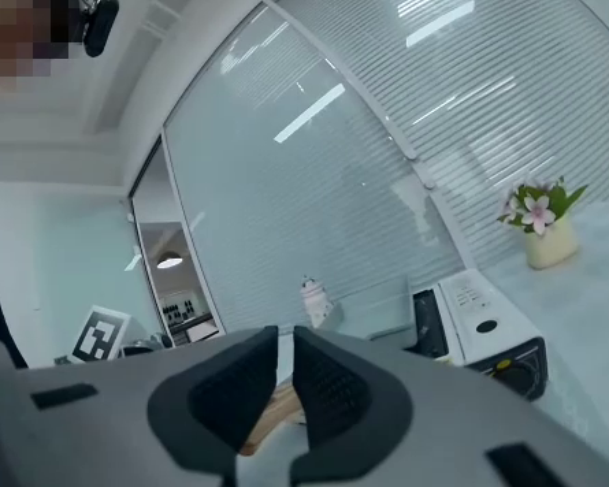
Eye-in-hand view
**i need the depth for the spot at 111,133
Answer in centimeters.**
168.7

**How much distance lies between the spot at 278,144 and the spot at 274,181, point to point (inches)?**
6.0

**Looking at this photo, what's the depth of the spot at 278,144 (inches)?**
30.2

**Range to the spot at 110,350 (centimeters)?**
12.8

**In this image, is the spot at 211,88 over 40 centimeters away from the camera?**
Yep.

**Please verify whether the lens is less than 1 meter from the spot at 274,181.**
Yep.

